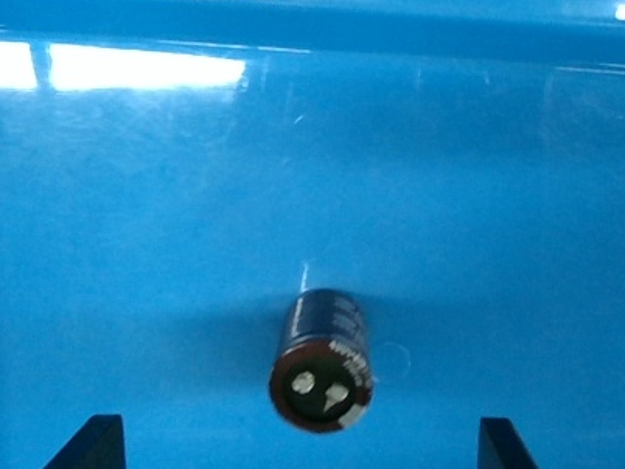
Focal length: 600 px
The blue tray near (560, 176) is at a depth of 20.6 centimetres.
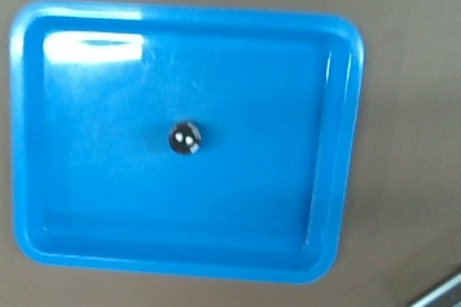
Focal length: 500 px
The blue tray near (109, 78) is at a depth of 50.7 centimetres.
